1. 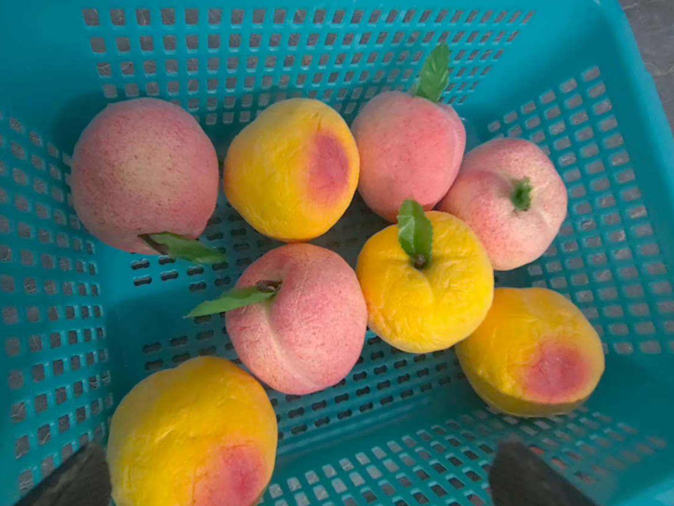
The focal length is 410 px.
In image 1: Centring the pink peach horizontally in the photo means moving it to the right.
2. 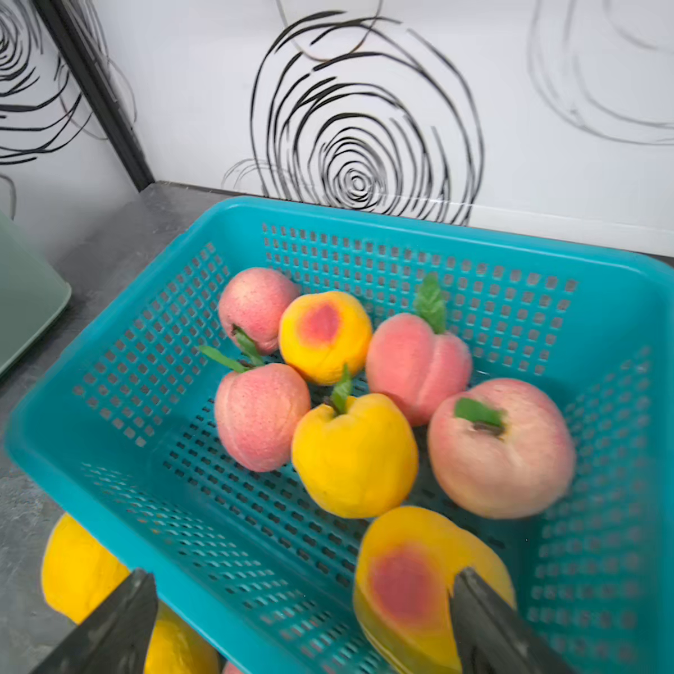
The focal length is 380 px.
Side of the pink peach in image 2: right.
